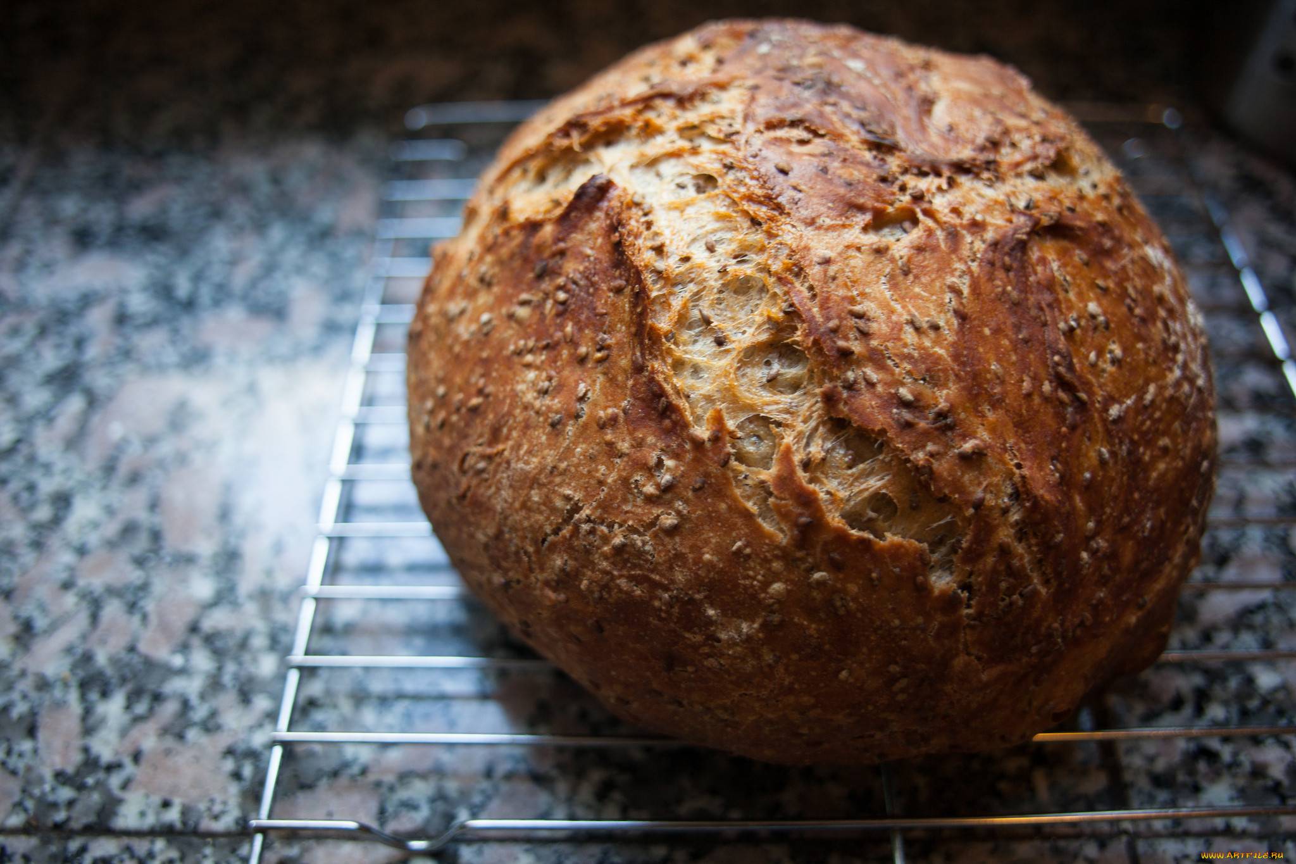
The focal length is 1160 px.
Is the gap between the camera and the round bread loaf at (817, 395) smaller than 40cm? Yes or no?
Yes.
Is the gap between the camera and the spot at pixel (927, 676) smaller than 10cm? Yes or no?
No.
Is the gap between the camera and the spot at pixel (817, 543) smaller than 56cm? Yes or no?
Yes.
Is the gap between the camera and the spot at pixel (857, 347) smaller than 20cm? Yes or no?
No.
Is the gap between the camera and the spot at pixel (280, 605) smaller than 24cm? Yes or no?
No.
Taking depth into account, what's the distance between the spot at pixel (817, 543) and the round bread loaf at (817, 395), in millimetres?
Approx. 37mm.
